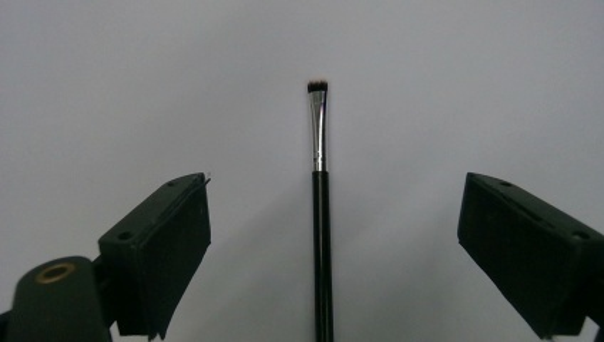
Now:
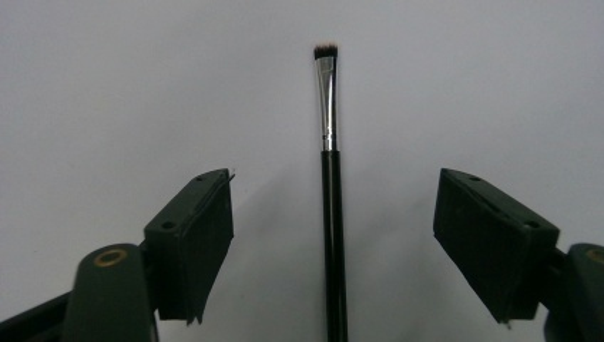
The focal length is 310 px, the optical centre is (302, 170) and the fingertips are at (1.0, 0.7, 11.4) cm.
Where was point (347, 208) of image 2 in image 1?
[335, 222]
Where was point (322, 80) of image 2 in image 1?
[314, 110]
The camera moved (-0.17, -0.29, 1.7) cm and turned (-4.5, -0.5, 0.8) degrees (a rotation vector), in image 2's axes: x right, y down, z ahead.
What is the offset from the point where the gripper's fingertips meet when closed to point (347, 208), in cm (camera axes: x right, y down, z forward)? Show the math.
In image 1: (335, 222)
Lens distortion: small
Corrected for the turn = (335, 222) rotated by (4.5, 0.5, -0.8) degrees = (338, 197)
Shift in y = 197 − 208 = -11 px
Pixels from centre = 197 − 170 = 27 px
Depth = (focal length × move down − pixels from centre × move ahead) / shift = (310 × (-0.29) − 27 × 1.7) / (-11) = (-89.9 − 45.9) / (-11) = -135.8 / (-11) = 12.3 cm
Right of the camera = (x − centre x) × depth / focal length = (347 − 302) × 12.3 / 310 = 1.8 cm
Down from the camera = (y − centre y) × depth / focal length = (208 − 170) × 12.3 / 310 = 1.5 cm
From the fingertips = (right, down, depth) − fingertips = (1.8, 1.5, 12.3) − (1.0, 0.7, 11.4) = (0.8, 0.8, 0.9) cm
Between the fingers? maybe
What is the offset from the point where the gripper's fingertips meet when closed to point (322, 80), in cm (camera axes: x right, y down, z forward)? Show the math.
In image 1: (314, 110)
Lens distortion: small
Corrected for the turn = (314, 110) rotated by (4.5, 0.5, -0.8) degrees = (316, 84)
Shift in x = 316 − 322 = -6 px, too small to triangulate
Depth ≈ 13.1 cm
Right of the camera = (x − centre x) × depth / focal length = (322 − 302) × 13.1 / 310 = 0.8 cm
Down from the camera = (y − centre y) × depth / focal length = (80 − 170) × 13.1 / 310 = -3.8 cm
From the fingertips = (right, down, depth) − fingertips = (0.8, -3.8, 13.1) − (1.0, 0.7, 11.4) = (-0.2, -4.5, 1.7) cm
Between the fingers? no
